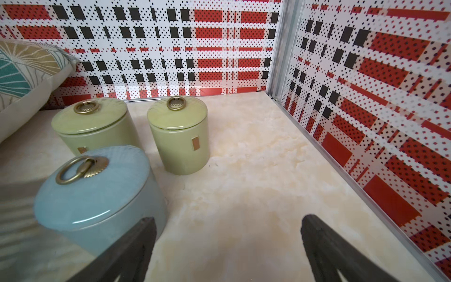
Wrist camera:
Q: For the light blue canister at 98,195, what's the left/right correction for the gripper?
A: left: 100 millimetres
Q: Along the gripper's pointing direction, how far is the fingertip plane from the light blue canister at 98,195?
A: 28 millimetres
